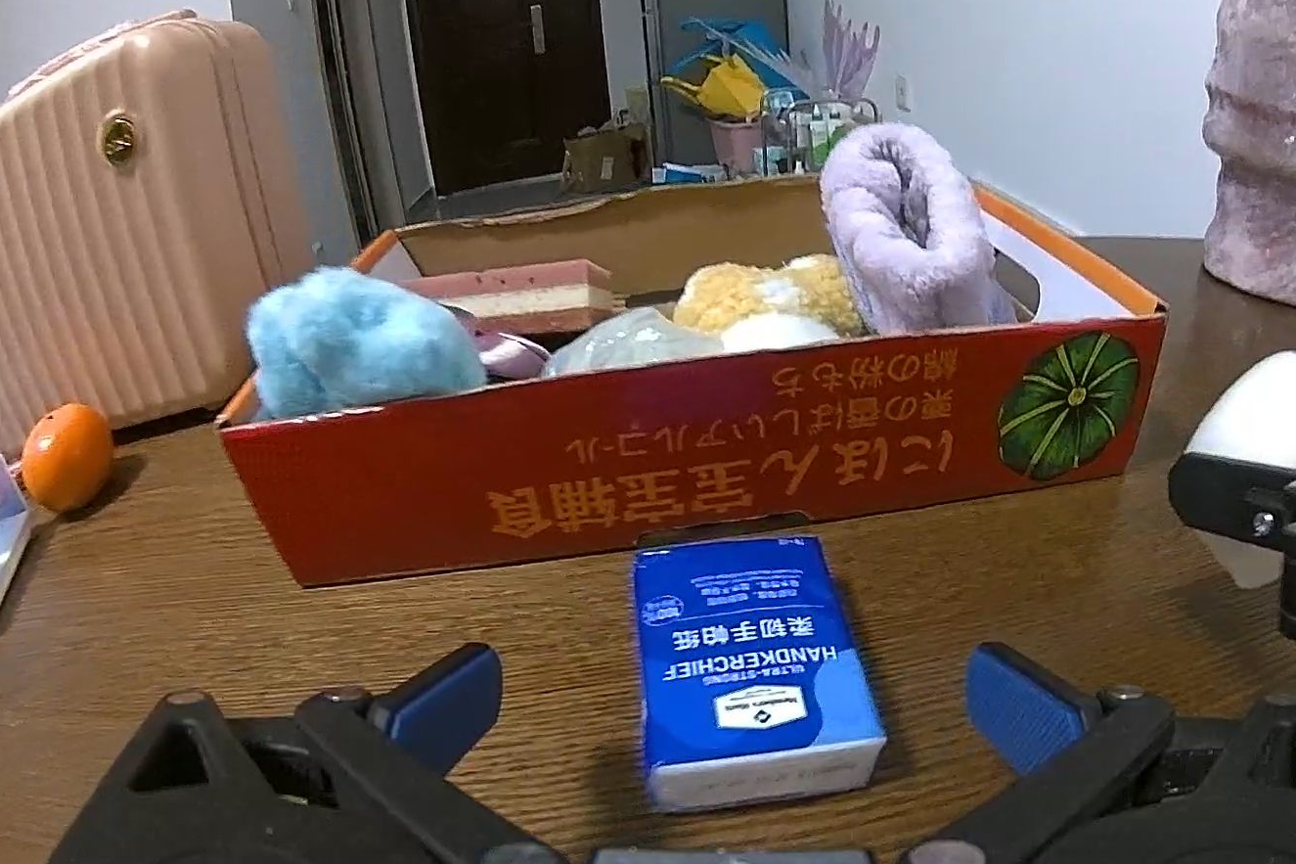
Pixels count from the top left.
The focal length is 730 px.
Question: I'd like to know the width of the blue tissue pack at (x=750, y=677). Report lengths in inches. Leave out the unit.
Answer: 2.1

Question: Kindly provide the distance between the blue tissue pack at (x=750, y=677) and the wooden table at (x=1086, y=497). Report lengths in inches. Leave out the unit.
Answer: 6.3

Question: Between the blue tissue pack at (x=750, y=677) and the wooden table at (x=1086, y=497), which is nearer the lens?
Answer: blue tissue pack

